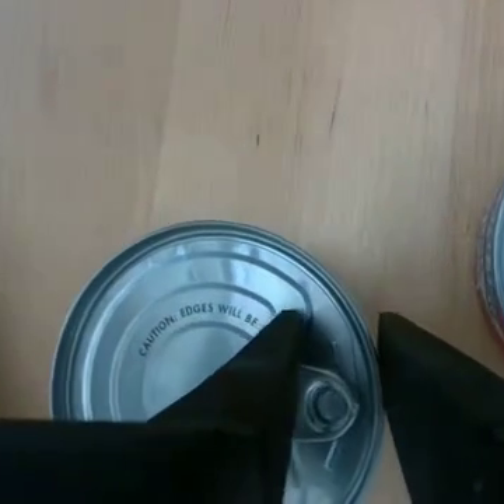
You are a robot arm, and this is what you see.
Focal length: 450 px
- The gripper needs to line up with the flat round silver-lidded tin at x=170, y=336; what side-to-side move does that take?
- Measured left/right from the fingertips, the flat round silver-lidded tin at x=170, y=336 sits 38 mm left.
